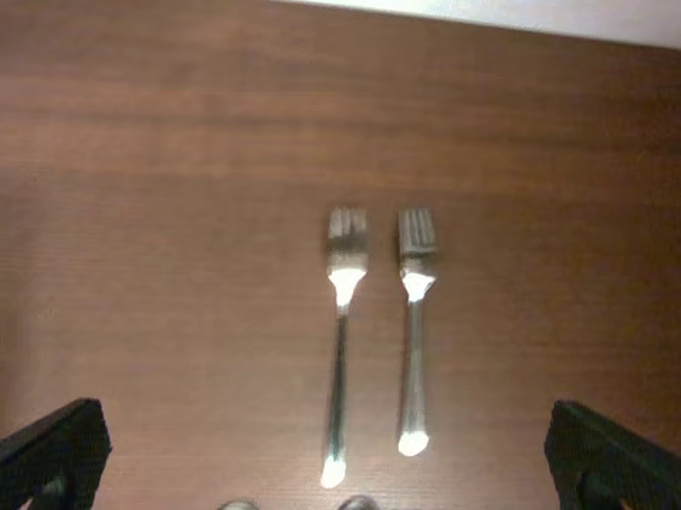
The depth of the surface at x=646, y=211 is 40.9 cm.
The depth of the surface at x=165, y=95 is 33.9 cm.
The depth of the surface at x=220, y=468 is 32.6 cm.
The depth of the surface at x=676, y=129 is 42.2 cm.
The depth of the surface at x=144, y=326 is 32.4 cm.
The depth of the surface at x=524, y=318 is 37.9 cm.
